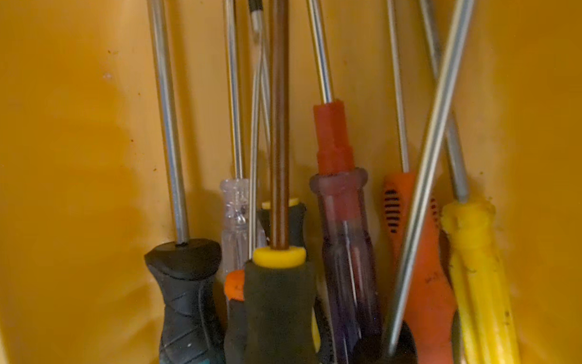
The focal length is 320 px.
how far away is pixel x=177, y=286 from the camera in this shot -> 0.110 metres
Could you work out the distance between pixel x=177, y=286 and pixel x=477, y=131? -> 0.120 metres
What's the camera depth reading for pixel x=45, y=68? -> 0.100 metres
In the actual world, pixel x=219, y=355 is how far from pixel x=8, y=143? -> 0.094 metres
